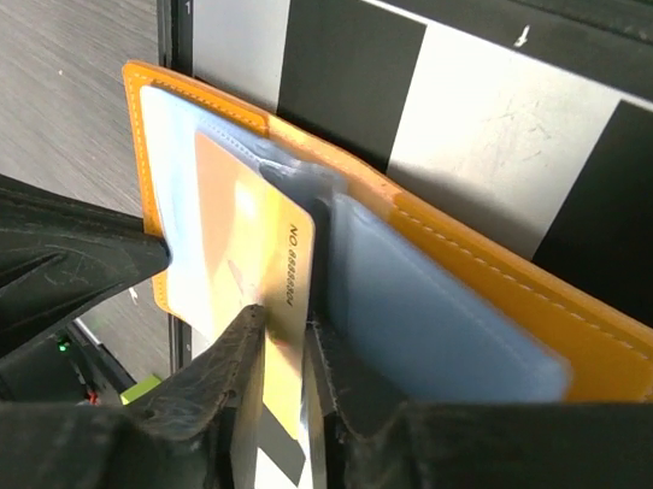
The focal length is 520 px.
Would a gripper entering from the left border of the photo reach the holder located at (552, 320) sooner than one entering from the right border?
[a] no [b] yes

a

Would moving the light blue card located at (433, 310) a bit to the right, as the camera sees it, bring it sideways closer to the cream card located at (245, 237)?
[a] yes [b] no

b

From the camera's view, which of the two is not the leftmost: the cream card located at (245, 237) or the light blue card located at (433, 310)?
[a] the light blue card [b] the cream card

a

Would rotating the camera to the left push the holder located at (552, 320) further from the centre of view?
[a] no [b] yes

b

